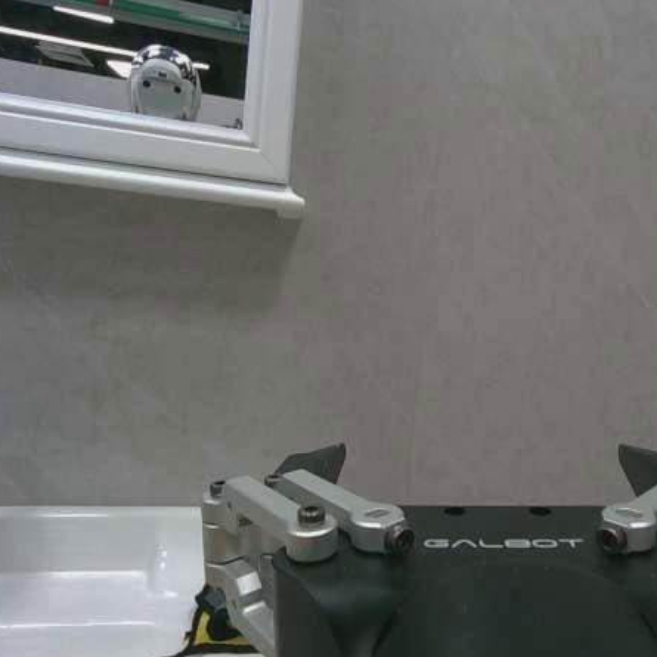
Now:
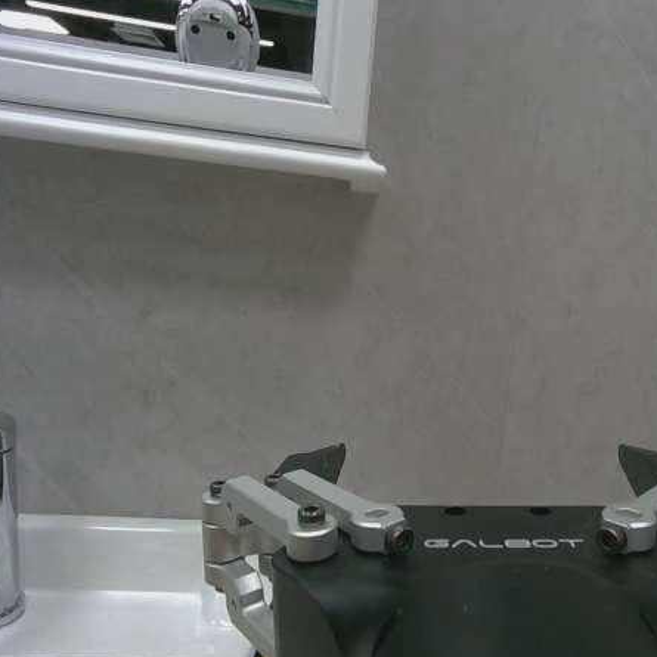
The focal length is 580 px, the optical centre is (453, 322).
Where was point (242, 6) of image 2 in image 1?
[186, 64]
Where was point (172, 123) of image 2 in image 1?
[122, 162]
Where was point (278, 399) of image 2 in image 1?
[215, 397]
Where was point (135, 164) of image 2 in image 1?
[86, 194]
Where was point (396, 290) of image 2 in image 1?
[319, 301]
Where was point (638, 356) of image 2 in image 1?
[527, 355]
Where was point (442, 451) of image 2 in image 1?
[361, 439]
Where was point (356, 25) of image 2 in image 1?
[279, 84]
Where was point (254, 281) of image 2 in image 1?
[194, 294]
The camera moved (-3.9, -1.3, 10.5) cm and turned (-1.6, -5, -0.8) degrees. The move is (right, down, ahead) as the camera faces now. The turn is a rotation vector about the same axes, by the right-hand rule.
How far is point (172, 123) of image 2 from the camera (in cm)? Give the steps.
Match in image 1: (122, 162)
Lens distortion: small
With the camera's turn undone = (122, 162) rotated by (1.6, 5, 0.8) degrees = (186, 148)
Shift in y = 148 - 123 = 25 px
Pixels from centre = 148 - 322 = -174 px
Depth = (focal length × move down - pixels from centre × move ahead) / shift = (580 × (-1.3) - (-174) × 10.5) / 25 = (-754 - (-1827)) / 25 = 1073 / 25 = 42.9 cm
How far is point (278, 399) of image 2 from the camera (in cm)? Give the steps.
Match in image 1: (215, 397)
Lens distortion: small
With the camera's turn undone = (215, 397) rotated by (1.6, 5, 0.8) degrees = (272, 376)
Shift in y = 376 - 399 = -23 px
Pixels from centre = 376 - 322 = 54 px
Depth = (focal length × move down - pixels from centre × move ahead) / shift = (580 × (-1.3) - 54 × 10.5) / (-23) = (-754 - 567) / (-23) = -1321 / (-23) = 57.4 cm
